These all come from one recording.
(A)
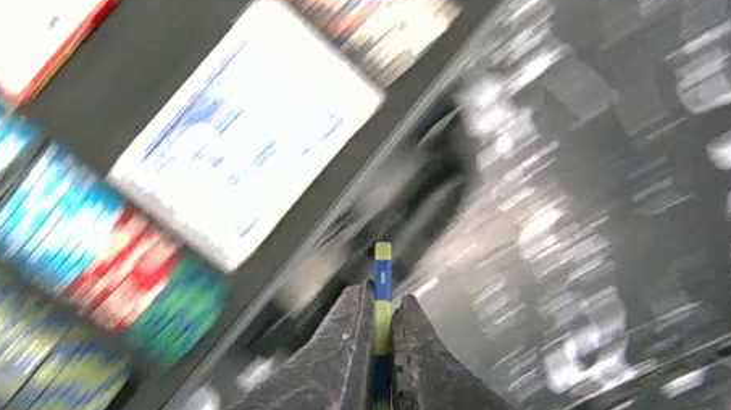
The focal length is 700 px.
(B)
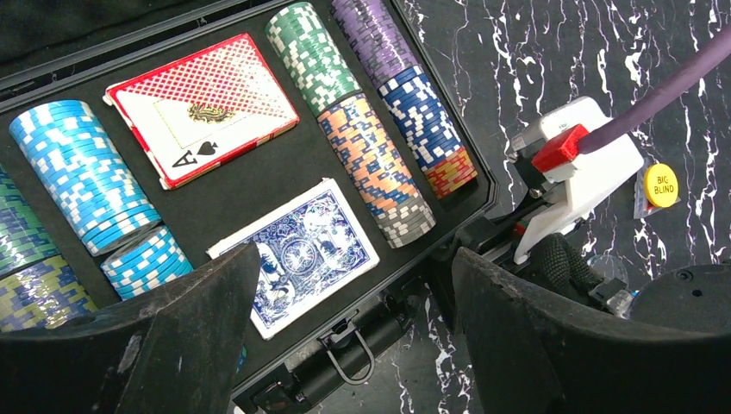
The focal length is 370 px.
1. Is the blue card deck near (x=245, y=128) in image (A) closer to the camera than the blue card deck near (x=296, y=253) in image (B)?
no
